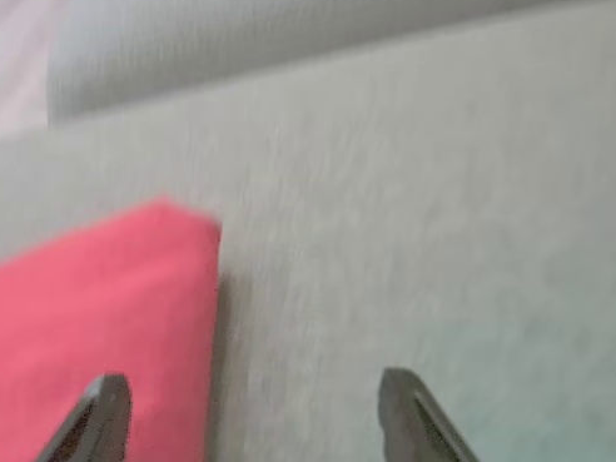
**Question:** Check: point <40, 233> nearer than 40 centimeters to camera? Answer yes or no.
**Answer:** yes

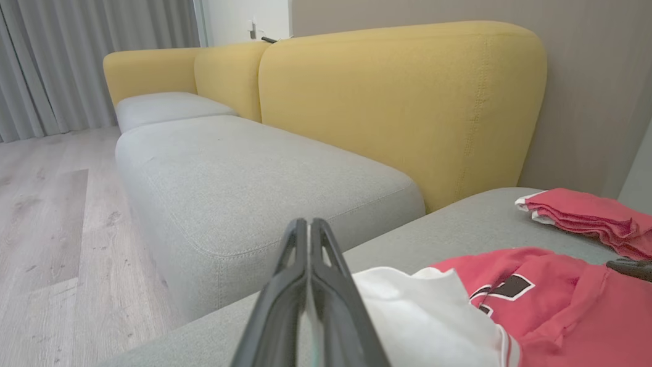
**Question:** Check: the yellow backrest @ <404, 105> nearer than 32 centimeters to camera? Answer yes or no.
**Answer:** no

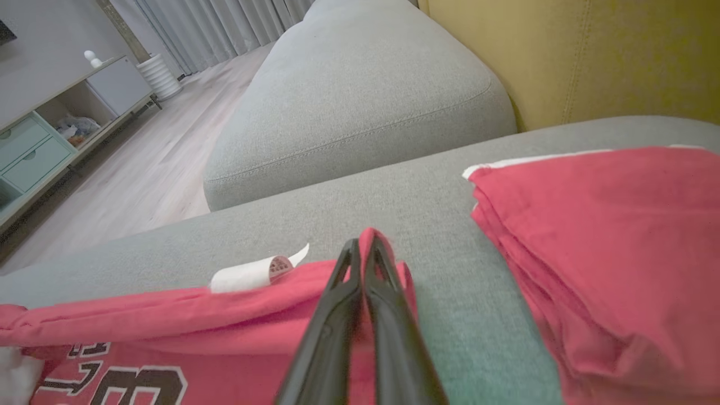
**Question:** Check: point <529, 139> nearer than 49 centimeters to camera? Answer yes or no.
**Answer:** yes

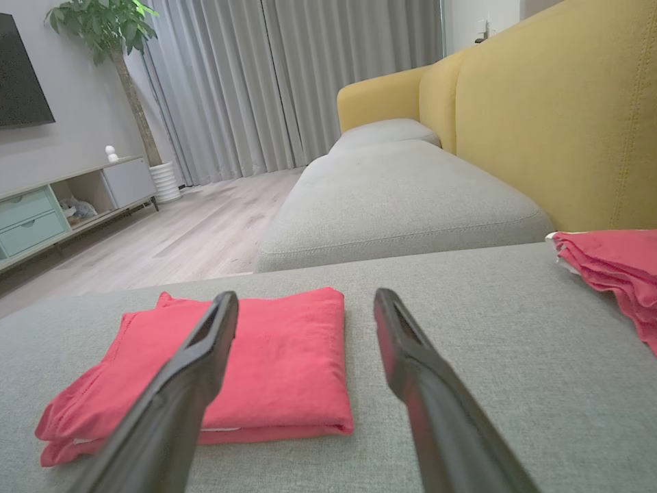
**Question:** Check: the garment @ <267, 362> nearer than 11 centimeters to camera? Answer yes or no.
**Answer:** no

